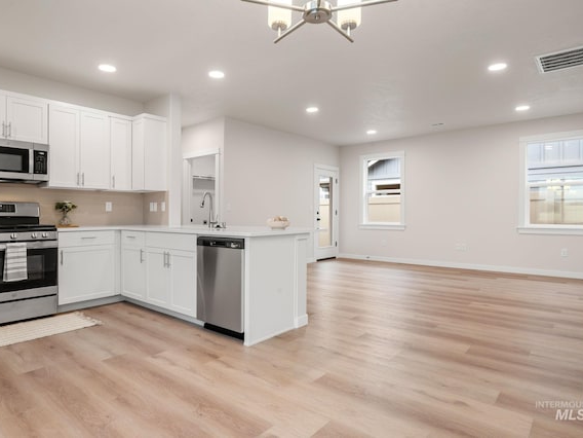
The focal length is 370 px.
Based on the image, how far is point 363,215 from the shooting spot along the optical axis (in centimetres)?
850

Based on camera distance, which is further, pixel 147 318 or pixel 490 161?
pixel 490 161

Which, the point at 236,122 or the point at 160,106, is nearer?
the point at 160,106

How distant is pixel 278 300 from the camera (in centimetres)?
315

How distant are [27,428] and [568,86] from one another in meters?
6.19

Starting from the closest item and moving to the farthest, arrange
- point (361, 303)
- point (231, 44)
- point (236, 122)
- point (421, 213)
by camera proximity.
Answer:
point (231, 44), point (361, 303), point (236, 122), point (421, 213)

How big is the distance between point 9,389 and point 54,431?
67 cm

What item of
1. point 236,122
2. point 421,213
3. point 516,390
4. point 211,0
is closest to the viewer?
point 516,390

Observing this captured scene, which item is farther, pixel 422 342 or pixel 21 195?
pixel 21 195

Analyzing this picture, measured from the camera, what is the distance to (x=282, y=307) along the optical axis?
320 cm

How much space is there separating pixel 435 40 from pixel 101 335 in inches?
154

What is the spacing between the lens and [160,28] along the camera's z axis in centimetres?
317

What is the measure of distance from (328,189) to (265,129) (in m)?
2.47

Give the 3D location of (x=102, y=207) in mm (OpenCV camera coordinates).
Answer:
(-2409, -151, 4672)

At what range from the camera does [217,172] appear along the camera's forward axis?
609 cm

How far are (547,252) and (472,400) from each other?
5.38 m

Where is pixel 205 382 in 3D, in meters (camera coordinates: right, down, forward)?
(-0.52, 0.99, 2.25)

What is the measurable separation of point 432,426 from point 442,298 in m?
2.97

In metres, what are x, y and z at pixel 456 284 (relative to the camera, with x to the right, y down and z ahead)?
(2.40, 0.95, 5.52)

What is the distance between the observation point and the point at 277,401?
2.05 m

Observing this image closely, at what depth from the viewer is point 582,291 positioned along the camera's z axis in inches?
199

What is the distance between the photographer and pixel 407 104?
547 centimetres

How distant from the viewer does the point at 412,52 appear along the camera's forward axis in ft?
12.2
